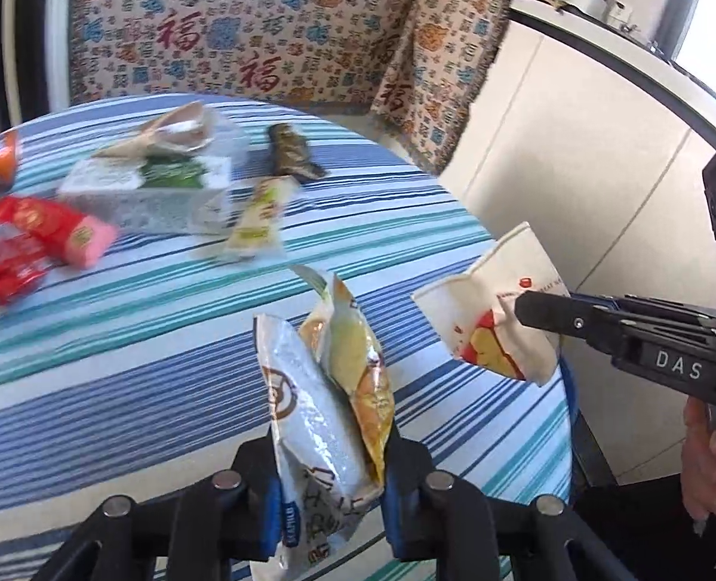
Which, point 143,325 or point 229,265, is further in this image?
point 229,265

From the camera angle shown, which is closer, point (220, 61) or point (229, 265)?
point (229, 265)

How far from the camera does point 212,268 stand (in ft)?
0.738

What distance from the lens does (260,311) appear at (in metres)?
0.213

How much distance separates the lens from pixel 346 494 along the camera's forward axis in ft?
0.260

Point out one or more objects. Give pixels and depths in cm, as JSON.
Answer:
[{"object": "striped cloth", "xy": [99, 378], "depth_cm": 15.0}, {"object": "milk carton", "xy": [147, 192], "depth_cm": 20.1}, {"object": "snack bag", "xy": [331, 378], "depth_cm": 9.5}, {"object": "patterned throw", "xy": [248, 19], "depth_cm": 74.5}]

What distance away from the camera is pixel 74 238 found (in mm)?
177

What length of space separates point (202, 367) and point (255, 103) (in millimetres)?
409

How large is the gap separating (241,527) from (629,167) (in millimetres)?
802

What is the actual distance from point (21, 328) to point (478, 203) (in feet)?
3.247

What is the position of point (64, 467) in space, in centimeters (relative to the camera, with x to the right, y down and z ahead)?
(-13.4, 8.1, 11.3)

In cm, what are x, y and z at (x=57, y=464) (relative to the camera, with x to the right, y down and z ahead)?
(-13.8, 8.0, 11.2)

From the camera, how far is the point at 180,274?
8.38 inches

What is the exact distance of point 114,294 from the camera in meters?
0.186

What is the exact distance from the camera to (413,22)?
0.878 metres

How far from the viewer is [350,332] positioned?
0.103 metres

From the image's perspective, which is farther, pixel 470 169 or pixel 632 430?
pixel 470 169

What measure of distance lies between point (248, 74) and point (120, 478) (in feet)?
3.443
